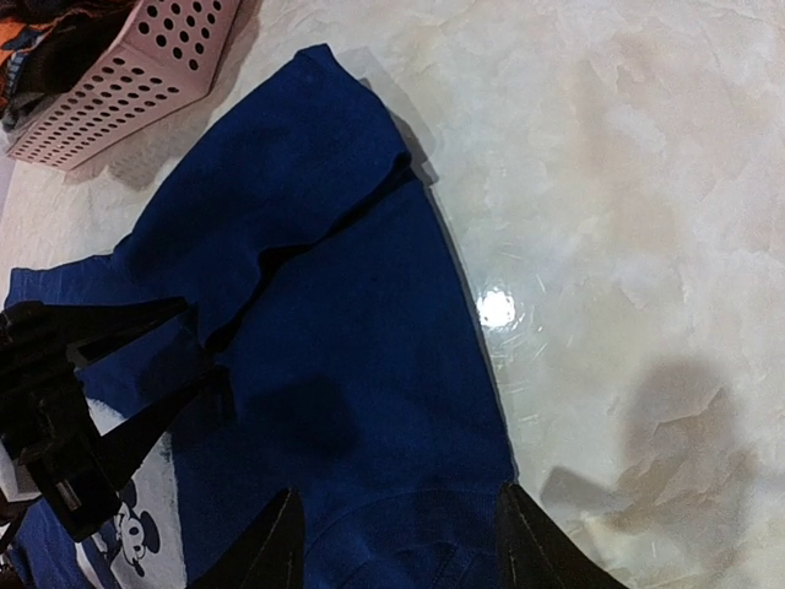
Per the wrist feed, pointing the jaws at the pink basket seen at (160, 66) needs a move up.
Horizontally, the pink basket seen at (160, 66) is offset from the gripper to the left.
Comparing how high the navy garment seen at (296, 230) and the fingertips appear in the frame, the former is higher.
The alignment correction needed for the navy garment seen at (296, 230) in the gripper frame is 43mm to the left and 38mm up.
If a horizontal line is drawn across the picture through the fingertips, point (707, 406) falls above it.
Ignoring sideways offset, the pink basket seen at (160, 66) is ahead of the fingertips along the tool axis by 183mm.
